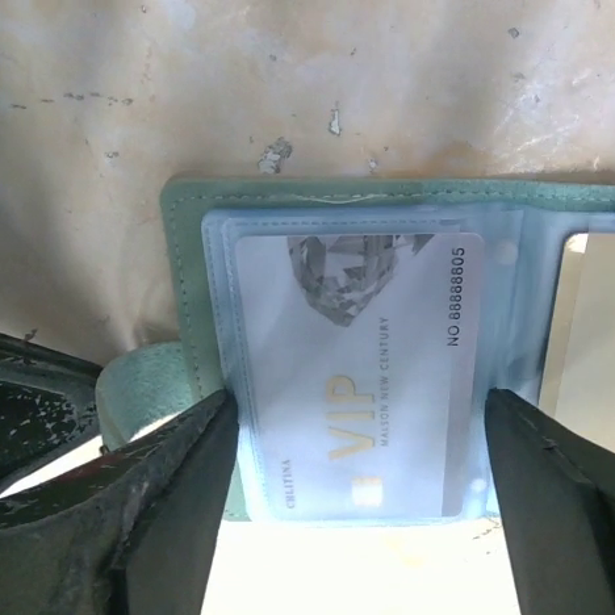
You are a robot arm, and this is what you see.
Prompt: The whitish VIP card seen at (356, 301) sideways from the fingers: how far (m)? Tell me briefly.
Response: Something like 0.001 m to the left.

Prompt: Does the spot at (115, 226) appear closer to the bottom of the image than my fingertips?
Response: No.

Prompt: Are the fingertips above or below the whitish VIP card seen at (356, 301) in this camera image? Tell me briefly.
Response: The fingertips appear below the whitish VIP card seen at (356, 301) in the camera image.

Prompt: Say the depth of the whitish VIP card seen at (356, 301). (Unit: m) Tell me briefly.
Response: 0.131 m or so.

